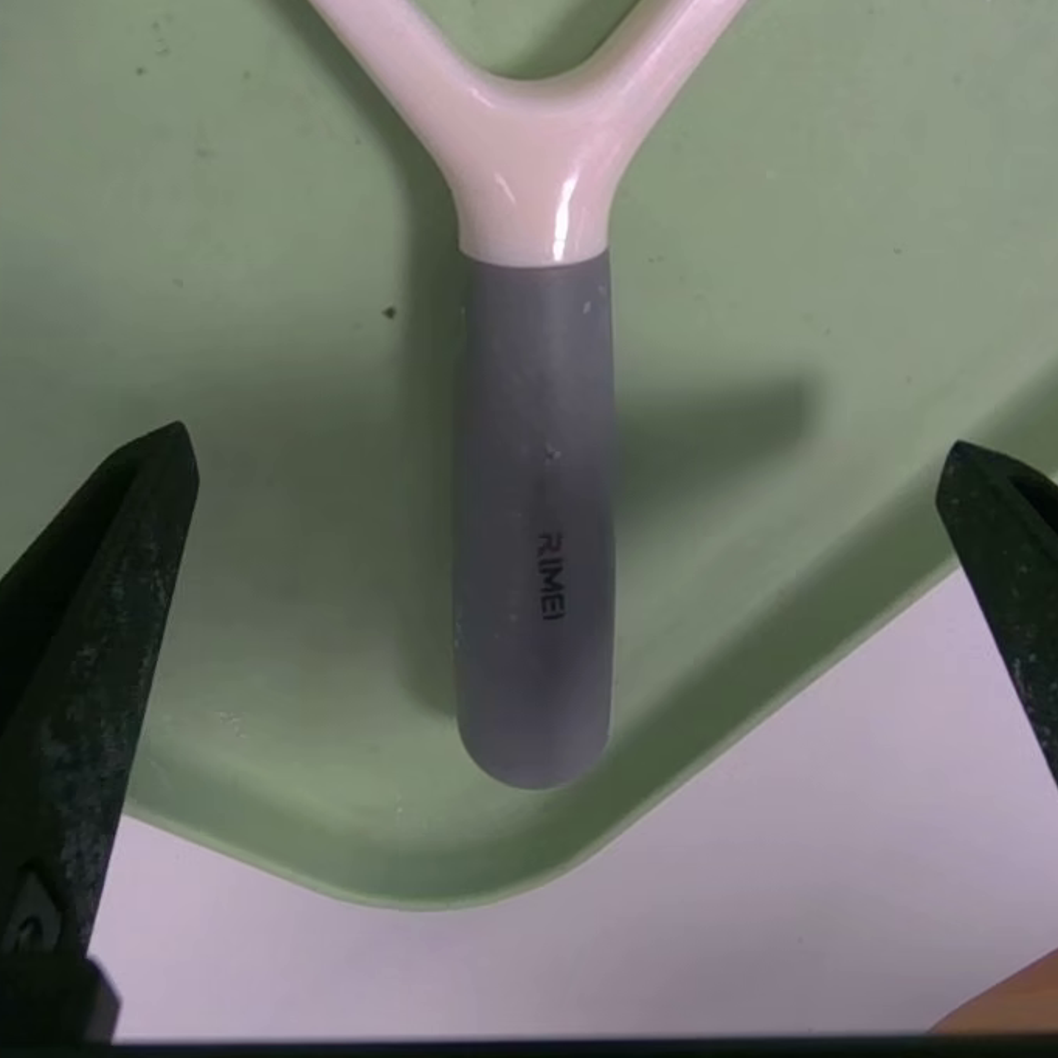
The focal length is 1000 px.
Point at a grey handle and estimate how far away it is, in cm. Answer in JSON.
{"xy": [535, 380], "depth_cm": 11.3}
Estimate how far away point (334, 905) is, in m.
0.19
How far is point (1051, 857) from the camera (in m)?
0.21
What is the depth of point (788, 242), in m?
0.13
